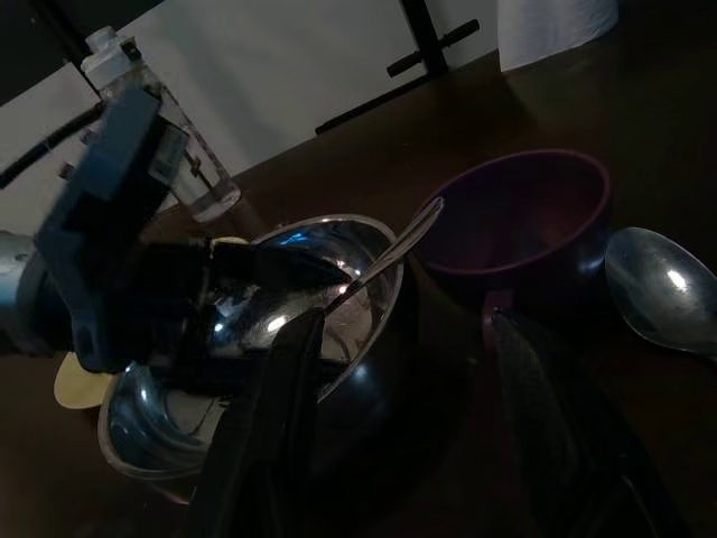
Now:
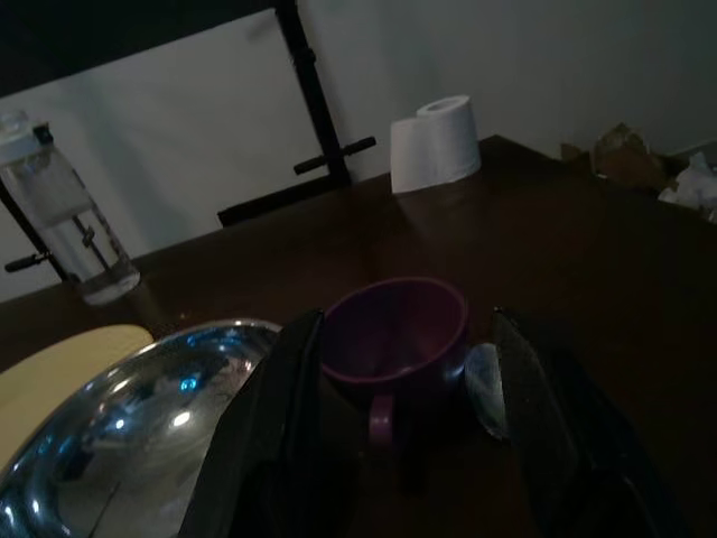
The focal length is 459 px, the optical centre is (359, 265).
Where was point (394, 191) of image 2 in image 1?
[503, 69]
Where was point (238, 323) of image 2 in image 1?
[326, 220]
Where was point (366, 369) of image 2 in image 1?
[475, 264]
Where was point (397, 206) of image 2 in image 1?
[506, 87]
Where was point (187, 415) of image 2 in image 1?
[281, 320]
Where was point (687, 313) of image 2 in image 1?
out of view
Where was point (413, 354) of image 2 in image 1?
[533, 246]
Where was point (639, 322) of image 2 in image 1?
out of view
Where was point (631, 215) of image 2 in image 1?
out of view
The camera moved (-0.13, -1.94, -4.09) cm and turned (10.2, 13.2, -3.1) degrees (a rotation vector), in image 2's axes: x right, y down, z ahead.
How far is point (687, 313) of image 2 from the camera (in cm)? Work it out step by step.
Same point in image 1: out of view, so can't triangulate
Depth by eye ≈ 28.1 cm
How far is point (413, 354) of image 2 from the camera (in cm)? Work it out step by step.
Same point in image 1: (533, 246)
Lens distortion: small
Without the rotation = (533, 246) rotated by (-10.2, -13.2, 3.1) degrees = (419, 333)
Parallax in y = 333 − 354 = -21 px
Pixels from centre = 333 − 265 = 68 px
Depth = (focal length × move down − pixels from centre × move ahead) ÷ parallax = (459 × (-1.94) − 68 × (-4.09)) ÷ (-21) = (-890.46 − (-278.12)) ÷ (-21) = -612.34 ÷ (-21) = 29.2 cm
